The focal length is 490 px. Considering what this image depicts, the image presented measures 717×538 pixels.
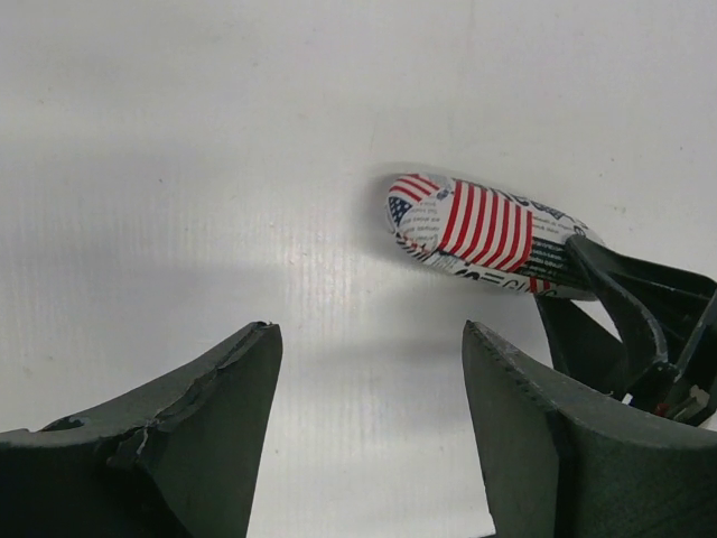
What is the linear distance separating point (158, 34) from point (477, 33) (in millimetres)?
188

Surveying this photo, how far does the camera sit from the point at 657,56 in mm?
320

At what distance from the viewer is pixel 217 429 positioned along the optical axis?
0.095 m

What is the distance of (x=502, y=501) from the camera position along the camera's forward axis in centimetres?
10.1

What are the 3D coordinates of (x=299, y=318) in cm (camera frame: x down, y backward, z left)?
(2.9, -28.6, 3.4)

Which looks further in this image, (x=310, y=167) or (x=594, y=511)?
(x=310, y=167)

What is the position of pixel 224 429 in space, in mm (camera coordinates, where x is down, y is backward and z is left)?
(33, -99, 27)

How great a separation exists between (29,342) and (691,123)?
43.4cm

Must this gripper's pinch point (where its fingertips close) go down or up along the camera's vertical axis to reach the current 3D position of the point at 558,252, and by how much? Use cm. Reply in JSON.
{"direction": "up", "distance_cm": 2.9}

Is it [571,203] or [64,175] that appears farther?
[571,203]

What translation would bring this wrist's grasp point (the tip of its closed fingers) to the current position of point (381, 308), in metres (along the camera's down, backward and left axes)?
(0.003, -0.144, -0.011)

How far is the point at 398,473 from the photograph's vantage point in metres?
0.296

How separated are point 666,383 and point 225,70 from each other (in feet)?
0.886

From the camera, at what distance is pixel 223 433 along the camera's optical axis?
9.9cm

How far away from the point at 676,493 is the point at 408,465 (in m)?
0.269

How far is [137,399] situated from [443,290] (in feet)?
0.761

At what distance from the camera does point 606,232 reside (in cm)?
31.6

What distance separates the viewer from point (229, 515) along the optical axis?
103 mm

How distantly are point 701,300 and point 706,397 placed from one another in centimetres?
4.1

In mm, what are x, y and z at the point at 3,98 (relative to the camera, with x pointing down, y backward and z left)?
(-90, -261, 187)

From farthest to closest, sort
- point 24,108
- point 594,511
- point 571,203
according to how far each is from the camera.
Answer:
point 571,203
point 24,108
point 594,511

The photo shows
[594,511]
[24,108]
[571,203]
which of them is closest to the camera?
[594,511]

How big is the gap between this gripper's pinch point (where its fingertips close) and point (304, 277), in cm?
14.2

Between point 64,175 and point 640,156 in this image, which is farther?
point 640,156

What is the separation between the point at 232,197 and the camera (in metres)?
0.279

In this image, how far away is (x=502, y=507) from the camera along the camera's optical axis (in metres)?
0.101

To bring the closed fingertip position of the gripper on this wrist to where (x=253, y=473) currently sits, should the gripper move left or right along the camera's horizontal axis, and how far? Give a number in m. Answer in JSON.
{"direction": "left", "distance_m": 0.030}
